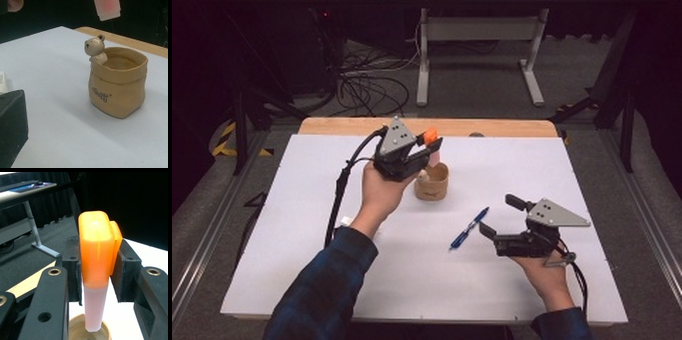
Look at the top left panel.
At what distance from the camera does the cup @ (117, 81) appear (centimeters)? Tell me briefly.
The camera is separated from the cup @ (117, 81) by 25.1 centimeters.
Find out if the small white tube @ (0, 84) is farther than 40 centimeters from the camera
no
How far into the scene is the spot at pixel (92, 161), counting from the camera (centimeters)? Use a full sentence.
From the lens, the spot at pixel (92, 161) is about 22.6 centimeters away.
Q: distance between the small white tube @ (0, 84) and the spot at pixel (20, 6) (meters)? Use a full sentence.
The direct distance between the small white tube @ (0, 84) and the spot at pixel (20, 6) works out to 0.152 meters.
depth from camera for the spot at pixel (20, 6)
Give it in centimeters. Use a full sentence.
From the lens, the spot at pixel (20, 6) is about 24.2 centimeters away.
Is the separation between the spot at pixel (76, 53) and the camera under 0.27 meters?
no
